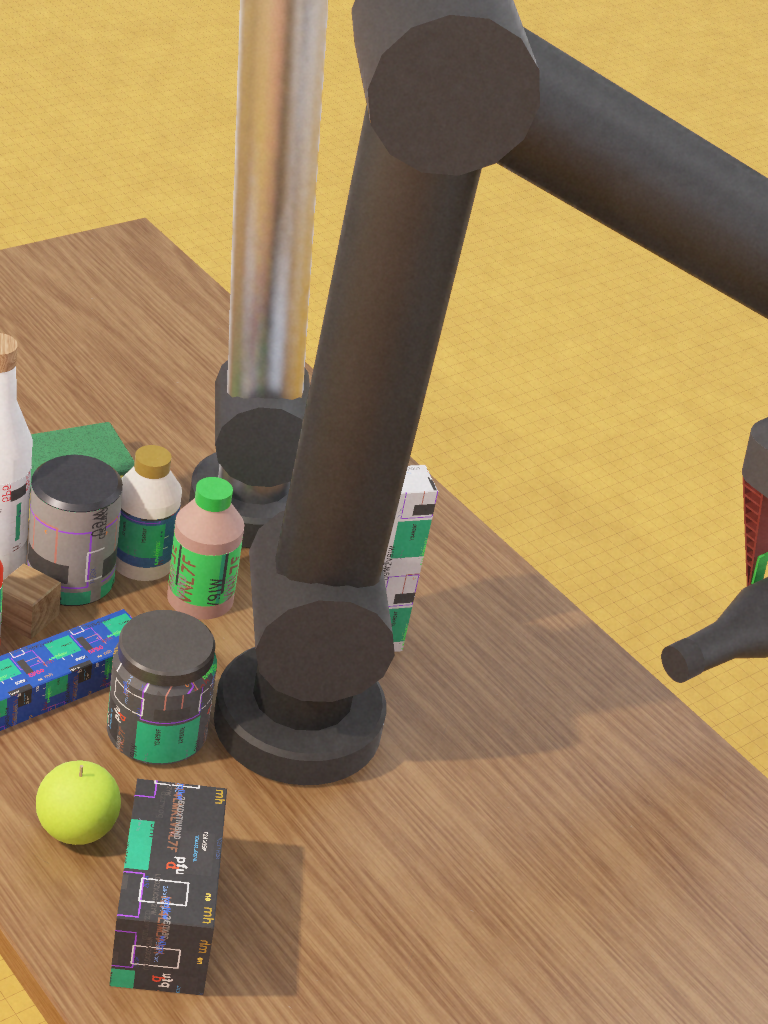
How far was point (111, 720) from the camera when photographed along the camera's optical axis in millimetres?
1411

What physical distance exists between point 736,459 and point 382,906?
198.1 centimetres

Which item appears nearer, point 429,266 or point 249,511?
point 429,266

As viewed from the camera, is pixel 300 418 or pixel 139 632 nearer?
pixel 139 632

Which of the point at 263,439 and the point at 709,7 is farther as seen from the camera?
the point at 709,7

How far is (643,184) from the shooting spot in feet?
3.77

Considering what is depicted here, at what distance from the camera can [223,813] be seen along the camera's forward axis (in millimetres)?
1292

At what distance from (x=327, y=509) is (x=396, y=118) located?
12.35 inches

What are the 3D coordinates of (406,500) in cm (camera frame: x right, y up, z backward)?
(1.8, 0.9, -145.3)

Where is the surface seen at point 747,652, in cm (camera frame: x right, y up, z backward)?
(28.0, -10.8, -141.2)

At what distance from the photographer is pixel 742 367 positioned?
3431mm

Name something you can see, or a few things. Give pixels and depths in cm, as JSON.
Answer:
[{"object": "can", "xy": [75, 526], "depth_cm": 148.4}, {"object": "bottle", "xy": [148, 516], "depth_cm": 153.8}]

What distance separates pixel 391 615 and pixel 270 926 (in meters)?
0.32

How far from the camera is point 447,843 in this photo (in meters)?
1.40

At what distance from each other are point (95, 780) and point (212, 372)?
0.62m

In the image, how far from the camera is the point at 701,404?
330.9 cm

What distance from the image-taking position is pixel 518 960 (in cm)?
132.6

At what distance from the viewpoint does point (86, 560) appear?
1.51m
